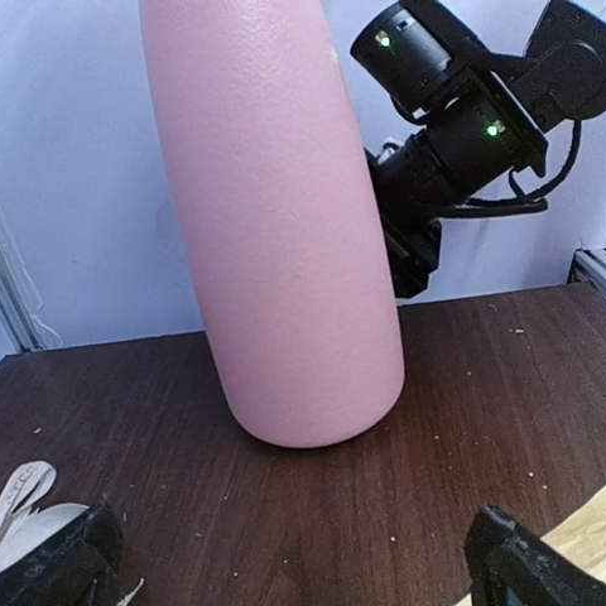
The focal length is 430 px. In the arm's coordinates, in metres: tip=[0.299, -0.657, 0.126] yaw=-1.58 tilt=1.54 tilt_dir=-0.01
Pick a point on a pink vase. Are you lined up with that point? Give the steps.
Pink vase: at (260, 135)
Going straight down, the gripper lands: below the image
Gap right in the image ≈ 0.005 m
Gap up in the image ≈ 0.129 m
Image right, in the arm's axes = (cos(yaw), sin(yaw)) = (cos(-1.58), sin(-1.58)) = (-0.009, -1.000)
Image up, in the arm's axes = (-sin(yaw), cos(yaw)) = (1.000, -0.009)
Move = gap right · image right + gap up · image up = 0.005 · (-0.009, -1.000) + 0.129 · (1.000, -0.009) = (0.129, -0.006) m
Goal = tip + move = (0.299, -0.657) + (0.129, -0.006) = (0.428, -0.663) m
Distance to move = √(0.129² + (-0.006)²) = 0.129 m
Lined up (within 0.02 m)? 0.129 ≥ 0.02, so no
